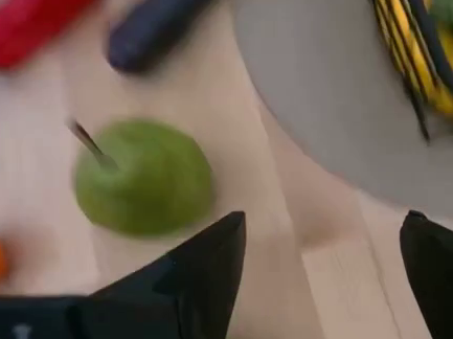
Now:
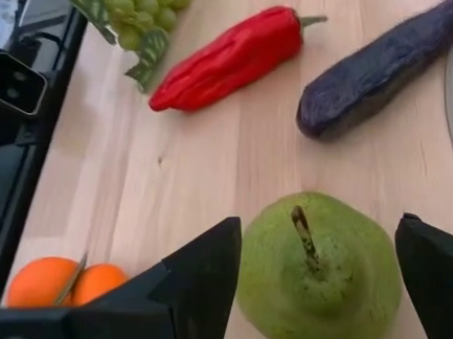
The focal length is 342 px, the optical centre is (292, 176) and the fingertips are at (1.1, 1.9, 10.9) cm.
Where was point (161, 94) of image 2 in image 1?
out of view
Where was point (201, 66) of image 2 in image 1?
[4, 22]
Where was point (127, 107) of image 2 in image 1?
out of view
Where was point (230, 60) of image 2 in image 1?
[33, 11]
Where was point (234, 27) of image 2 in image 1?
out of view
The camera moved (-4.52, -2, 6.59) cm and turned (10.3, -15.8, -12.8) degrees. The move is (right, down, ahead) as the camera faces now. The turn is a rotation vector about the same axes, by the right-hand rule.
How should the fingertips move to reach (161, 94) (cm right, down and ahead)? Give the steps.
Same point in image 1: out of view, so can't triangulate
Depth by eye ≈ 25.0 cm
Right of the camera = (x - centre x) · depth / focal length = (161 - 292) · 25.0 / 342 = -9.6 cm
Down from the camera = (y - centre y) · depth / focal length = (94 - 176) · 25.0 / 342 = -6.0 cm
From the fingertips = (right, down, depth) - fingertips = (-9.6, -6.0, 25.0) - (1.1, 1.9, 10.9) = (-10.7, -7.9, 14.1) cm
Is that point where the fingertips would close? no
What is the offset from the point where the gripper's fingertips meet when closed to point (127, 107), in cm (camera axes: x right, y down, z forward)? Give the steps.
Same point in image 1: out of view, so can't triangulate
Depth by eye ≈ 29.3 cm
Right of the camera ≈ -14.3 cm
Down from the camera ≈ -6.0 cm
From the fingertips = (right, down, depth) - fingertips = (-14.3, -6.0, 29.3) - (1.1, 1.9, 10.9) = (-15.4, -7.9, 18.4) cm
Is that point where the fingertips would close? no
